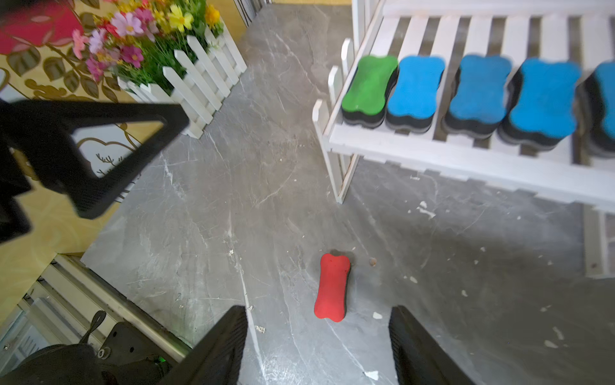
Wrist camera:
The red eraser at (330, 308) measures 3.2 cm across.
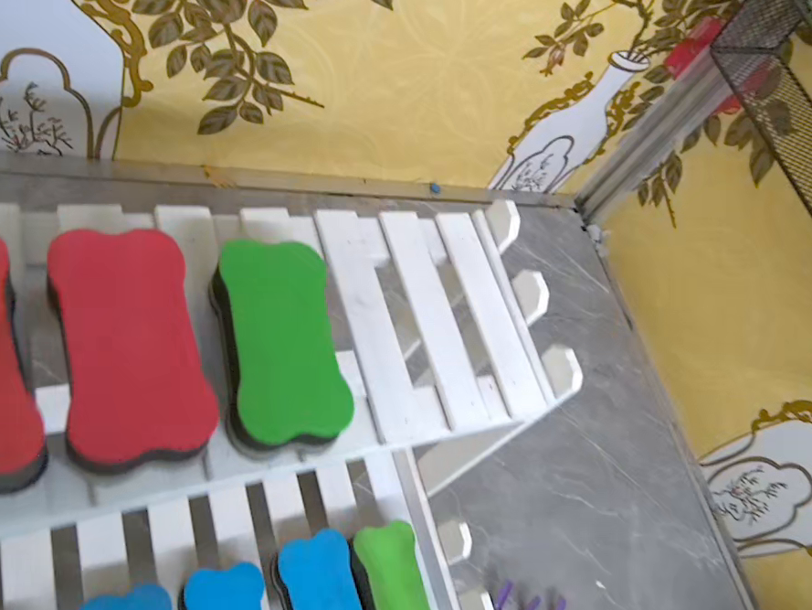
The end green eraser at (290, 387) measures 3.5 cm across.
